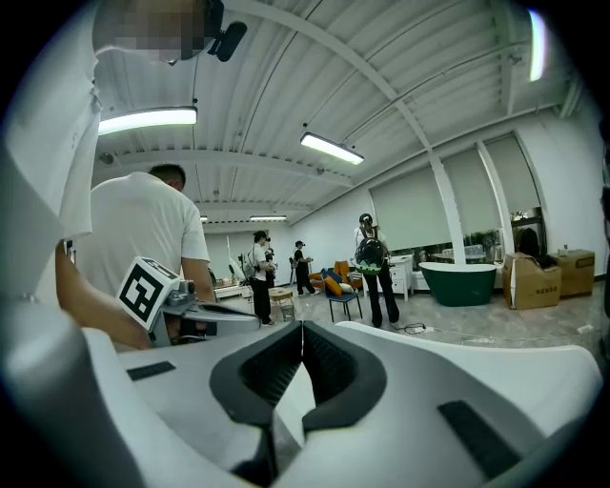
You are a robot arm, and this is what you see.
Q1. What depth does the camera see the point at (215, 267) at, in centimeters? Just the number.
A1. 409.5

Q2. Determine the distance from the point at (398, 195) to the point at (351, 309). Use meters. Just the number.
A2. 2.509

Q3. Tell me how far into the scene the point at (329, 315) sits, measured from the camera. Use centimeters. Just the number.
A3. 234.3

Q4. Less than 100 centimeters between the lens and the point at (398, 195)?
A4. nope

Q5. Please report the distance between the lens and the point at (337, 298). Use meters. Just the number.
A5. 1.954

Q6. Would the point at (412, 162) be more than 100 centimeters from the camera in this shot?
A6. yep

